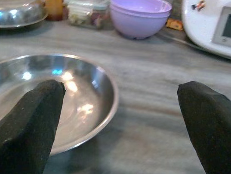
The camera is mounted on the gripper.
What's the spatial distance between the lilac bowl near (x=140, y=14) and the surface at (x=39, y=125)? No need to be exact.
13 in
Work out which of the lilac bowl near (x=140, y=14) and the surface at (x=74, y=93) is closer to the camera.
The surface at (x=74, y=93)
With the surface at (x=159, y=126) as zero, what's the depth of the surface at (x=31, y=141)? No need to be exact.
-5 in
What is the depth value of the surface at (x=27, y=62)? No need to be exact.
8 in
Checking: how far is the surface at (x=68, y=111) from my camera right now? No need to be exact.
7 in
